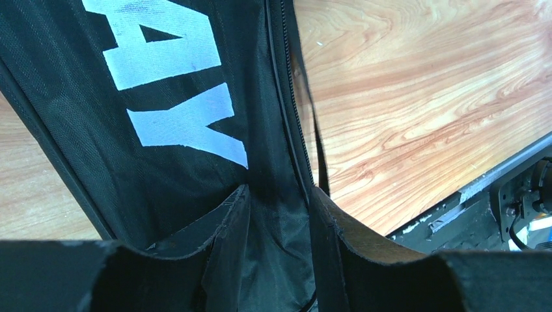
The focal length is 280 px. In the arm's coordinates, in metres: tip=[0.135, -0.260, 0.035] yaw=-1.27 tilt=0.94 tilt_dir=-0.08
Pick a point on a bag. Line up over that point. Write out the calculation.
Bag: pixel (148, 89)
Where the gripper would land: (258, 185)
Error right in the image ~ -0.061 m
Error up in the image ~ 0.052 m
Image right, in the arm's axes = (cos(yaw), sin(yaw)) = (cos(-1.27), sin(-1.27)) = (0.296, -0.955)
Image up, in the arm's axes = (-sin(yaw), cos(yaw)) = (0.955, 0.296)
Move = error right * image right + error up * image up = -0.061 * (0.296, -0.955) + 0.052 * (0.955, 0.296) = (0.032, 0.074) m
Goal = tip + move = (0.135, -0.260) + (0.032, 0.074) = (0.167, -0.186) m
Distance to move = sqrt(0.032**2 + 0.074**2) = 0.081 m
Lined up already (within 0.02 m)? 0.081 >= 0.02, so no
